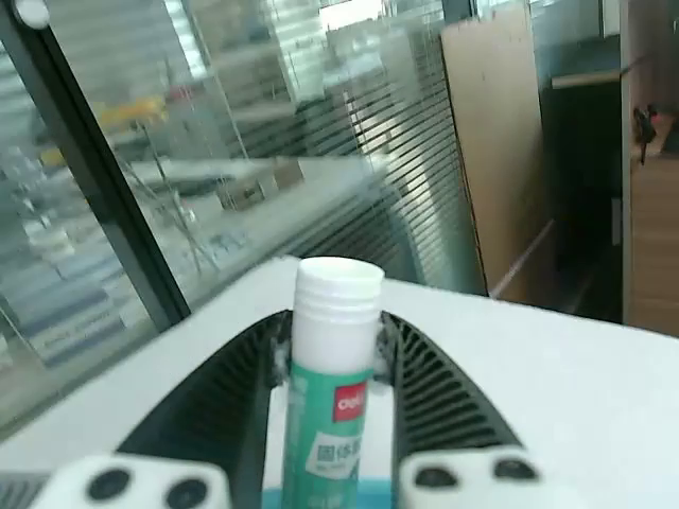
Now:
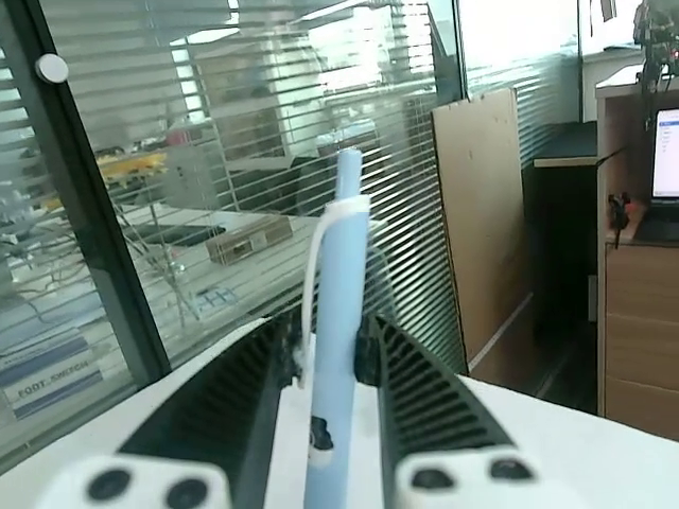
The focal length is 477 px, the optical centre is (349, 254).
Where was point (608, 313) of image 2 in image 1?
[634, 232]
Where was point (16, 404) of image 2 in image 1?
[44, 355]
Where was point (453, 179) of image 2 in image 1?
[466, 104]
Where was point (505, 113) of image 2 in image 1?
[519, 31]
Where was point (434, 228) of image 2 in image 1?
[448, 158]
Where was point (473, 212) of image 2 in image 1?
[489, 139]
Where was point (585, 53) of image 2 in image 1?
out of view
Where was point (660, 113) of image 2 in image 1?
out of view
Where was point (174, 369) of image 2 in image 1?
[193, 312]
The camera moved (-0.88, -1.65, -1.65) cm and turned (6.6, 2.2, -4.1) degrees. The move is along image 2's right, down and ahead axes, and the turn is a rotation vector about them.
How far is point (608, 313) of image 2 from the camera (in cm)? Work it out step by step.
Same point in image 1: (634, 232)
Lens distortion: small
Corrected for the turn = (634, 232) rotated by (-6.6, -2.2, 4.1) degrees = (610, 306)
Disparity in y = 306 - 313 = -7 px, too small to triangulate
Estimated depth: about 147.3 cm
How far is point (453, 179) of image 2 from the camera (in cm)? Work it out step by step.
Same point in image 1: (466, 104)
Lens distortion: small
Corrected for the turn = (466, 104) rotated by (-6.6, -2.2, 4.1) degrees = (452, 171)
Disparity in y = 171 - 179 = -8 px, too small to triangulate
Estimated depth: about 146.7 cm
